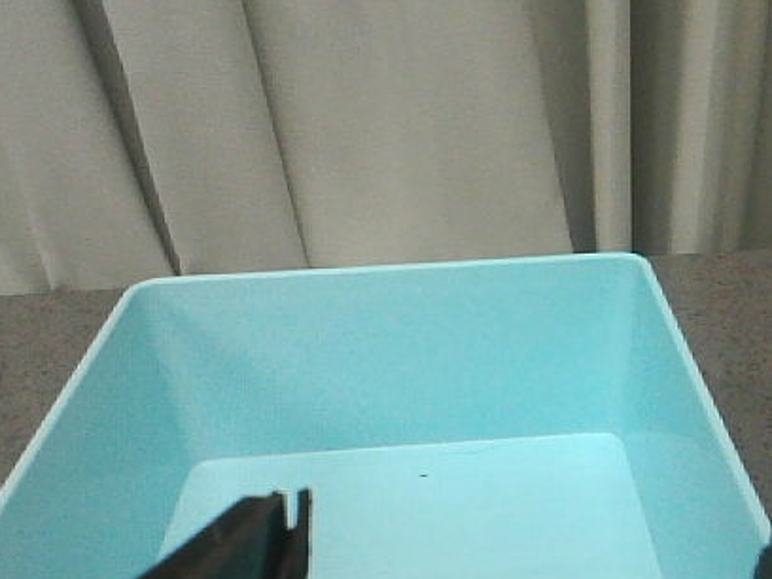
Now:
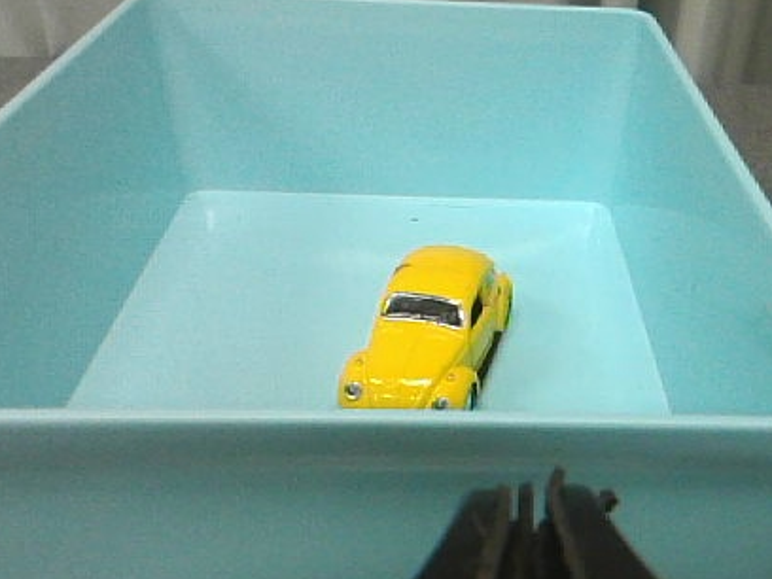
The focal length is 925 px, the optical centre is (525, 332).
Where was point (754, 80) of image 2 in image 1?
[754, 244]
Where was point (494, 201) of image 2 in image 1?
[504, 439]
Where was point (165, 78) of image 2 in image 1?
[163, 364]
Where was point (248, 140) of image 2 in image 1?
[250, 408]
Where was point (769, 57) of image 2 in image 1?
[767, 216]
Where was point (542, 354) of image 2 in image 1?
out of view
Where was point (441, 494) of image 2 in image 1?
out of view
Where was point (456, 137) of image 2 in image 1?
[460, 385]
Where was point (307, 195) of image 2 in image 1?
[313, 453]
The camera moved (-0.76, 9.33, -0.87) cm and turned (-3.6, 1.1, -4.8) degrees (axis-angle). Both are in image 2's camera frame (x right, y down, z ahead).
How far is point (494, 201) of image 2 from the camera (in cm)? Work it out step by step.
Same point in image 1: (504, 439)
Lens distortion: small
Without the rotation = (504, 439) rotated by (3.6, -1.1, 4.8) degrees = (480, 378)
Disparity in y = 378 − 201 = 177 px
Pixels from centre = 378 − 332 = 46 px
Depth = (focal length × move down − pixels from centre × move ahead) / disparity = (925 × 9.33 − 46 × (-0.87)) / 177 = (8630.25 − (-40.02)) / 177 = 8670.27 / 177 = 49.0 cm
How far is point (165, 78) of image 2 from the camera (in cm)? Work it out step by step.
Same point in image 1: (163, 364)
Lens distortion: small
Without the rotation = (163, 364) rotated by (3.6, -1.1, 4.8) degrees = (143, 275)
Disparity in y = 275 − 78 = 197 px
Pixels from centre = 275 − 332 = -57 px
Depth = (focal length × move down − pixels from centre × move ahead) / disparity = (925 × 9.33 − (-57) × (-0.87)) / 197 = (8630.25 − 49.59) / 197 = 8580.66 / 197 = 43.6 cm
